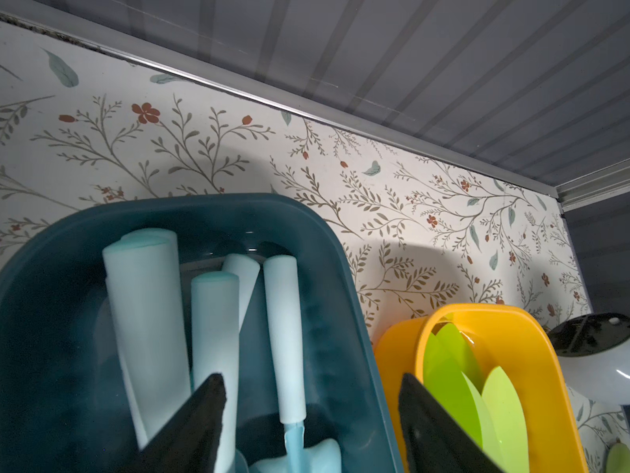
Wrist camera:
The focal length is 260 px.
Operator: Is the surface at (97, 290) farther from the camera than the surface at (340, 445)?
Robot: No.
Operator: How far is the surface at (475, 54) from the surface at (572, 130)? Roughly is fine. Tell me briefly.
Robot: 0.22 m
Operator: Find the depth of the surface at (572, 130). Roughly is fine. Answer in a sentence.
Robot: That's 0.37 m.
